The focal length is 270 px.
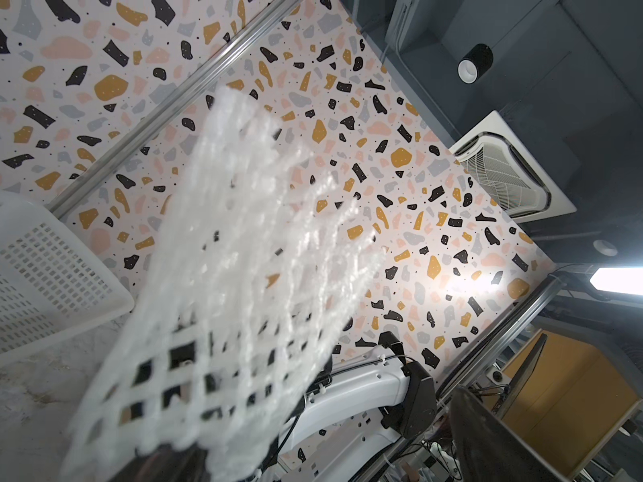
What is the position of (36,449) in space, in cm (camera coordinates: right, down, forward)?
(-35.9, 24.7, 35.3)

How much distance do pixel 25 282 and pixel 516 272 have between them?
1.117m

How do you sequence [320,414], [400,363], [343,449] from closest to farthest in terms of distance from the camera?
1. [320,414]
2. [400,363]
3. [343,449]

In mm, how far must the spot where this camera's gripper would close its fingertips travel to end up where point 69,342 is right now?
611

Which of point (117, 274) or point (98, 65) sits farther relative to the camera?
point (117, 274)

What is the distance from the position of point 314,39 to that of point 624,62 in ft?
6.966

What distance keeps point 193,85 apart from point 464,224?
2.701 feet

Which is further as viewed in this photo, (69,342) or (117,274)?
(117,274)

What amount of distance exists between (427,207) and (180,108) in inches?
28.51

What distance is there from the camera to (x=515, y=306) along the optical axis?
0.736 m

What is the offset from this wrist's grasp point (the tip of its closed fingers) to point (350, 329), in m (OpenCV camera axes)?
(0.077, 0.179, 0.653)

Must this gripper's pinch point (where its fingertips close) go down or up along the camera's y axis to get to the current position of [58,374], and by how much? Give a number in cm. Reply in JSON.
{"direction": "down", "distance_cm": 14.2}

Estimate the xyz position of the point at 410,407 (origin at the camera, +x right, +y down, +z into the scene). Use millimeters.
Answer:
(117, 204, 340)

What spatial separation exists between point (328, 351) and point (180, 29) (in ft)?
2.495

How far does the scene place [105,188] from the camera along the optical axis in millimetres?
738

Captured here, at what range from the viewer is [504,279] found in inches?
29.93

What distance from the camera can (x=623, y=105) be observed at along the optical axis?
5.580 ft

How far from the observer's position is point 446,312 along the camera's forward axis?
755 millimetres

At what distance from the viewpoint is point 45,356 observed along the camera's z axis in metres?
0.445

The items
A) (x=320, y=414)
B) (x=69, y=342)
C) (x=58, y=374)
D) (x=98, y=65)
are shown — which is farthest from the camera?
(x=98, y=65)

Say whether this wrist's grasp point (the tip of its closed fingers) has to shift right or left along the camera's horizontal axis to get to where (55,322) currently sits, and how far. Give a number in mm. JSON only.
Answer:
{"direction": "left", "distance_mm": 465}

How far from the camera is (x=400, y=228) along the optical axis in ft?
2.566

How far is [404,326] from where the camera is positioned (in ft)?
2.458

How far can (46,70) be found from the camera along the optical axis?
514mm

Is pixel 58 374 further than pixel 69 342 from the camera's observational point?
No

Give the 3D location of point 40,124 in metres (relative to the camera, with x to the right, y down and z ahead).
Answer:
(-0.542, -0.211, 0.566)

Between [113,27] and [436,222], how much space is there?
831 mm
